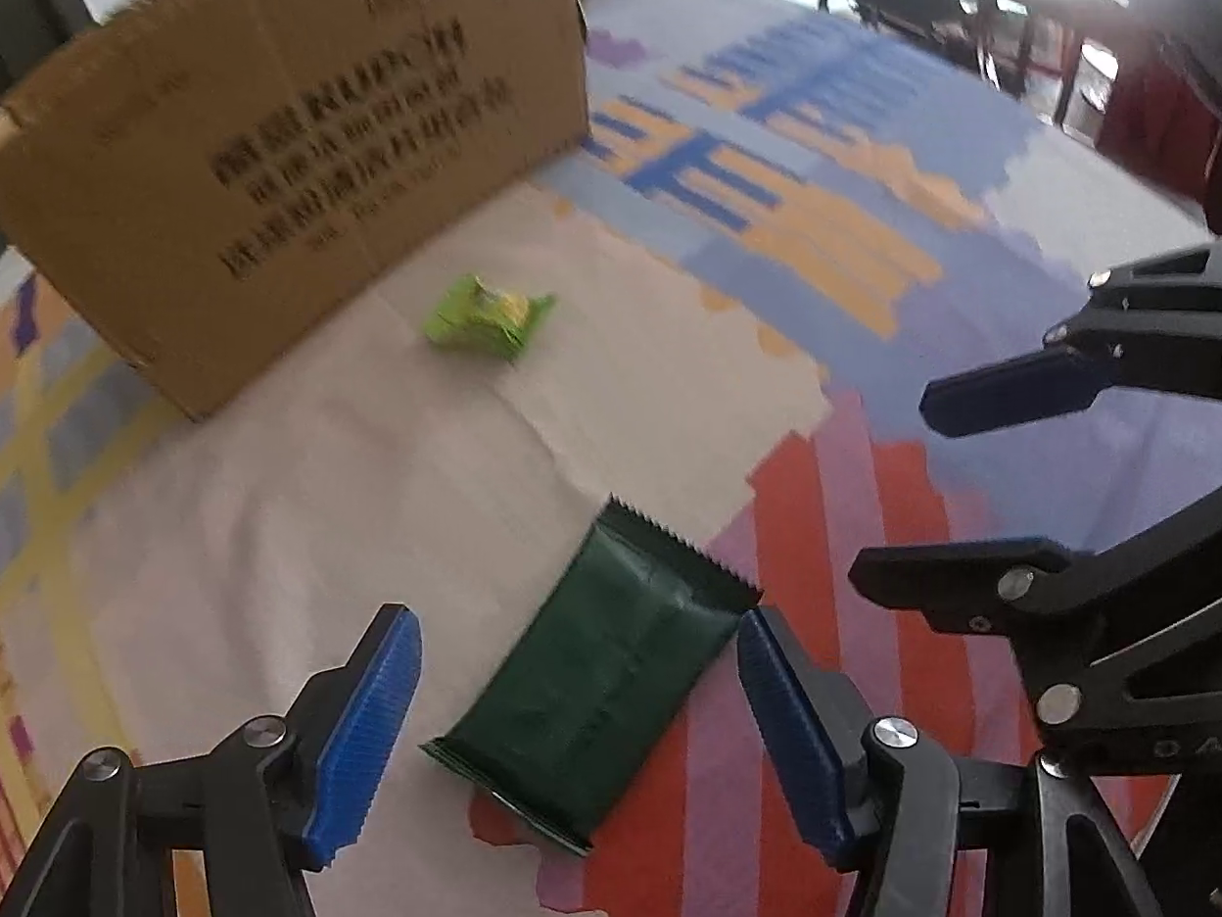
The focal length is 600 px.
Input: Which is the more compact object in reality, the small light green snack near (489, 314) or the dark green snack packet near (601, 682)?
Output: The small light green snack.
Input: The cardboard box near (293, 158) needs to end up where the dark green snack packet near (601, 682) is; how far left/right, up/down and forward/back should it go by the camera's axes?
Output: Right: 10.0 cm, down: 15.6 cm and back: 2.0 cm.
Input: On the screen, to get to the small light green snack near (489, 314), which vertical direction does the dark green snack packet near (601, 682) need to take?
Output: Up.
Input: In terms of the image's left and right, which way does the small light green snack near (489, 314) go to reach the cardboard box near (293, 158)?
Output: Left.
